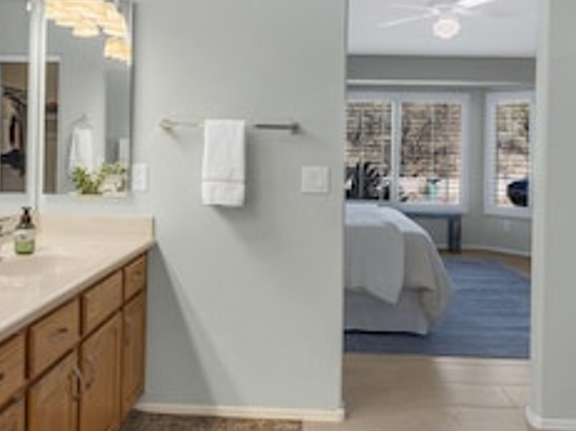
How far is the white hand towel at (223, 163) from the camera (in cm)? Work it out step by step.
Endpoints: (223, 119), (223, 207)
Actual span ≈ 36.5 cm
Span in the image = 207 - 119 = 88 px
Focal length ≈ 660 px
Distance = focal length × actual span / span in the image = 660 × 36.5 / 88 = 273.8 cm
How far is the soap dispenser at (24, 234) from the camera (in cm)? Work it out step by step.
Endpoints: (24, 206), (24, 256)
Actual span ≈ 18.2 cm
Span in the image = 256 - 206 = 50 px
Distance = focal length × actual span / span in the image = 660 × 18.2 / 50 = 240.2 cm
